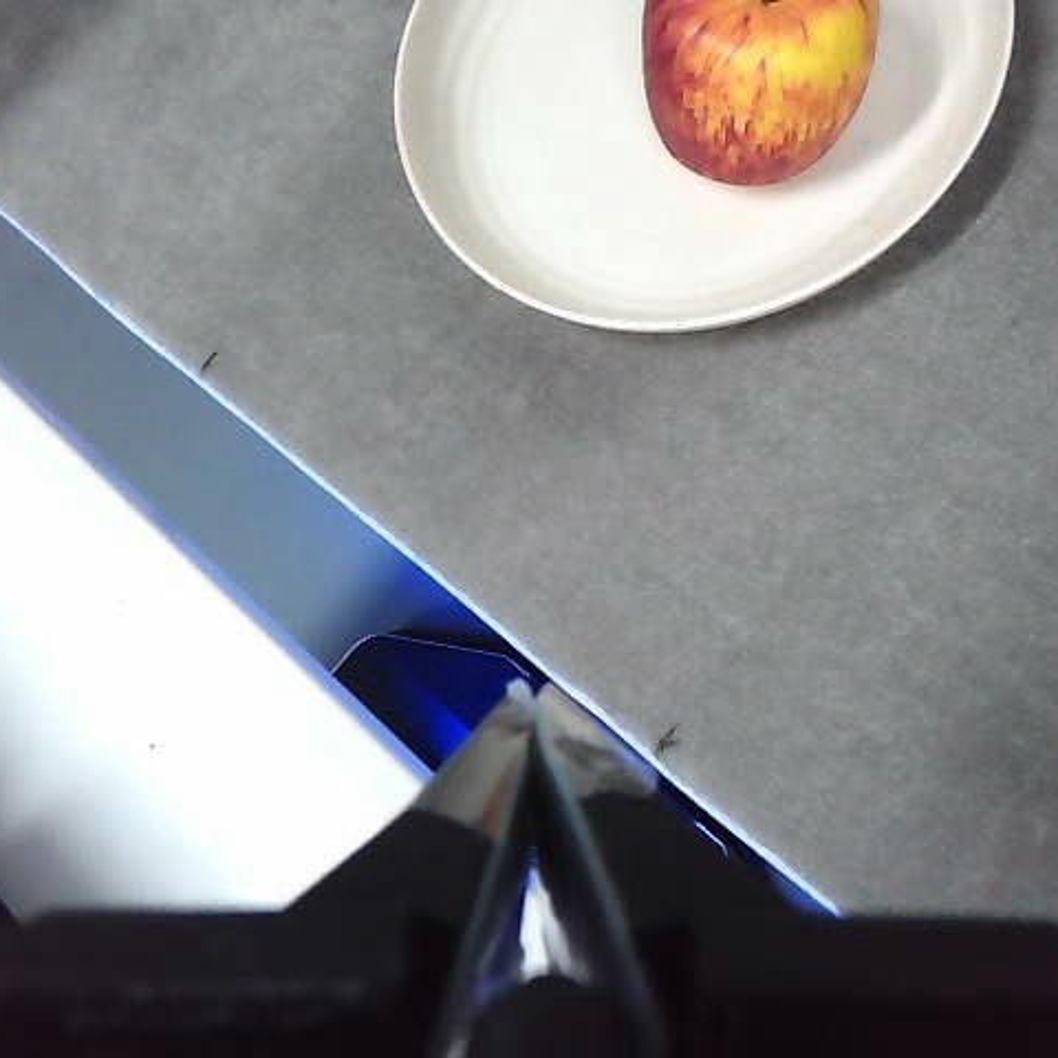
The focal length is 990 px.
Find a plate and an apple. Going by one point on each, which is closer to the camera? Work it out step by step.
Plate: pixel (563, 179), depth: about 35.2 cm
Apple: pixel (761, 76), depth: about 27.3 cm
Comparison: 27.3 < 35.2
Closer: apple
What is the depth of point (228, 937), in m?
0.056
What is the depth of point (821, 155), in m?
0.311
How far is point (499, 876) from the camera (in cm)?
9.8
